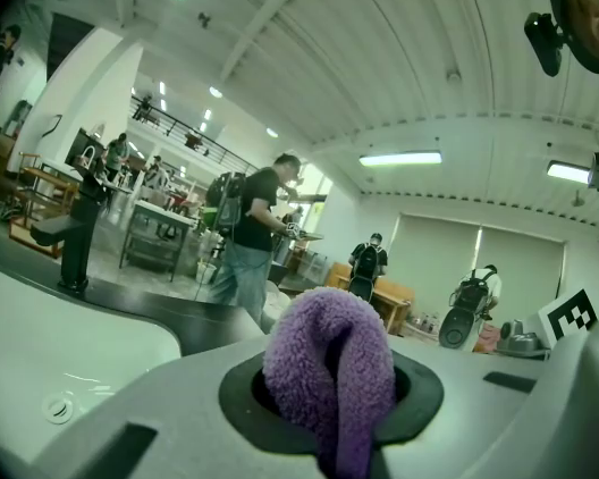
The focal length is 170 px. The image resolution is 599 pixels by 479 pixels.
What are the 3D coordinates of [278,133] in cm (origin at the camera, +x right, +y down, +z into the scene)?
(-39.8, -182.9, 272.9)

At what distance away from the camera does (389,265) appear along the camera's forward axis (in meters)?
3.467

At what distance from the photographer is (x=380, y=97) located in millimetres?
1563

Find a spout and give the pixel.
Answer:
(74,243)

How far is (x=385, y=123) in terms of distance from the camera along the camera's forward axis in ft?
6.292

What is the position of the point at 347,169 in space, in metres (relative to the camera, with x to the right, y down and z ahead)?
(1.053, -1.579, 3.605)

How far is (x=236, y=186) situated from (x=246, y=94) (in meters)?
2.201

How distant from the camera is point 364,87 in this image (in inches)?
60.77

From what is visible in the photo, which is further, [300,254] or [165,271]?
[300,254]

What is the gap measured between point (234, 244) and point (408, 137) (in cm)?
253.3

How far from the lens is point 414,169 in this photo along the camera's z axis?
2511 mm

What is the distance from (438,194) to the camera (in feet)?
9.141

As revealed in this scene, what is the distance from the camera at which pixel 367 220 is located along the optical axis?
4.071 metres

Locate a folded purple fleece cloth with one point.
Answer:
(330, 361)

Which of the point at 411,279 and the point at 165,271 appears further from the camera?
the point at 411,279

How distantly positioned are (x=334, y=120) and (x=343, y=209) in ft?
8.642

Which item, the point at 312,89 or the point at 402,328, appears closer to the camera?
the point at 312,89

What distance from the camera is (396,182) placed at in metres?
3.167

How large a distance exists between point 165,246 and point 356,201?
4218 millimetres
